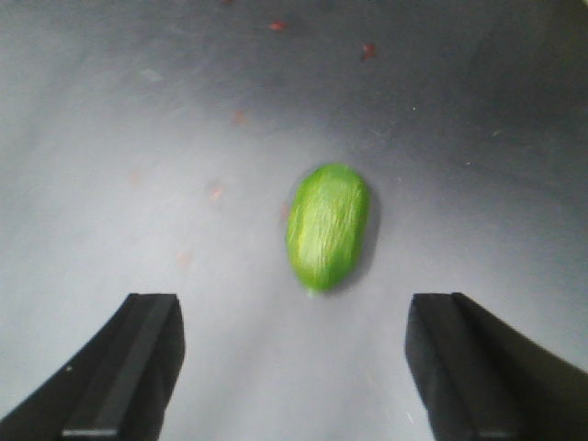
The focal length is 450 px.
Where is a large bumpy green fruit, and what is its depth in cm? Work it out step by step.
Pixel: (327, 220)
Edges: (313, 292), (338, 163)
Size in the image = √((338 − 313)² + (292 − 163)²) = 131 px
Actual size ≈ 8.9 cm
Depth = focal length × actual size / size in the image = 450 × 8.9 / 131 = 30.6 cm
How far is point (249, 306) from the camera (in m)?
0.316
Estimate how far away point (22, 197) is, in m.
0.344
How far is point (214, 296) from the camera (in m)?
0.320
